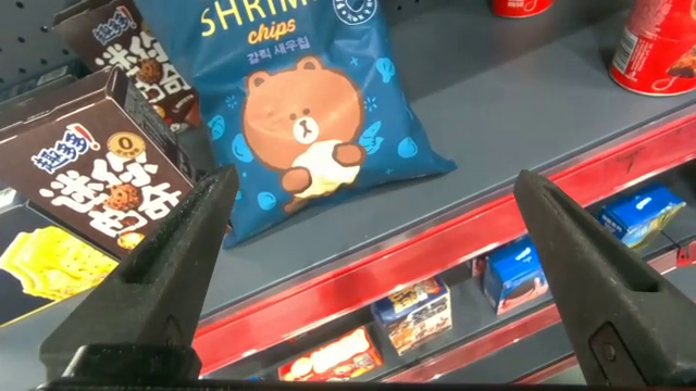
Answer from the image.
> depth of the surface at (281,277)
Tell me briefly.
28.2 cm.
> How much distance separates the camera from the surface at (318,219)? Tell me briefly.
It's roughly 30.8 cm from the lens.
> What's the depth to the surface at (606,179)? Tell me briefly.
Roughly 29.1 cm from the viewpoint.
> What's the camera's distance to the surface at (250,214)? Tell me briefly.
The surface at (250,214) sits about 27.7 cm away.
